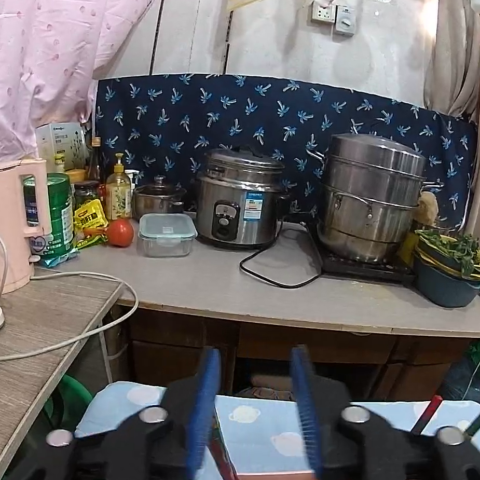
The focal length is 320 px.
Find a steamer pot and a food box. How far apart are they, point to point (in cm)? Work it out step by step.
Steamer pot: pixel (372, 193), depth ≈ 73.5 cm
Food box: pixel (166, 233), depth ≈ 77.4 cm
Gap across the image ≈ 52.0 cm
Depth gap = 77.4 − 73.5 = 3.9 cm
Straight-line distance = √(gap across the image² + depth gap²) = √(52.0² + 3.9²) = 52.1 cm
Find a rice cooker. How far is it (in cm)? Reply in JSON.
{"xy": [237, 204], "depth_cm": 83.0}
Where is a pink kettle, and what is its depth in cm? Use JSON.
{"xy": [4, 229], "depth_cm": 45.7}
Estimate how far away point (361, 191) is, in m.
0.744
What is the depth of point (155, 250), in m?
0.783
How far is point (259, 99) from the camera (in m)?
0.969
